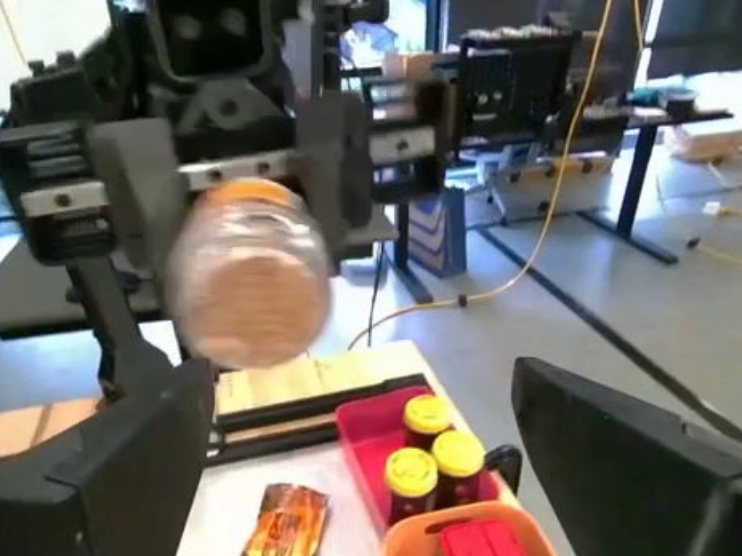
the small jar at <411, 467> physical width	4.5cm
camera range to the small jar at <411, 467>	50.3cm
